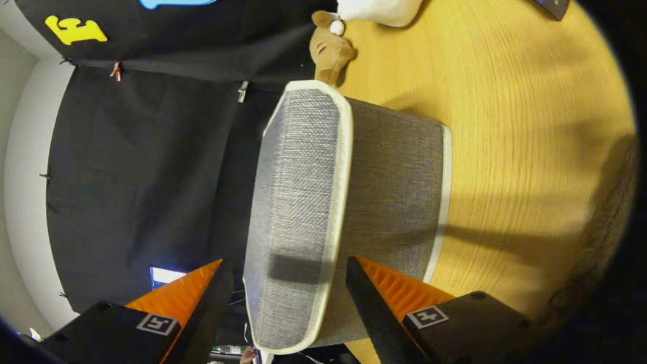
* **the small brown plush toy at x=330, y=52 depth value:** 17.6 inches
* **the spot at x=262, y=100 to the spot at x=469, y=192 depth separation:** 32.7 inches
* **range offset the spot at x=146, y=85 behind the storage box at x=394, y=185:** 27.0 inches
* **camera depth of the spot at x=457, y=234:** 8.3 inches
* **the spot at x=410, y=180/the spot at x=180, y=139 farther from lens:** the spot at x=180, y=139
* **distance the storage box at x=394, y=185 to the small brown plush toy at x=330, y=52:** 15.7 inches
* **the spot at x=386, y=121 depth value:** 8.1 inches
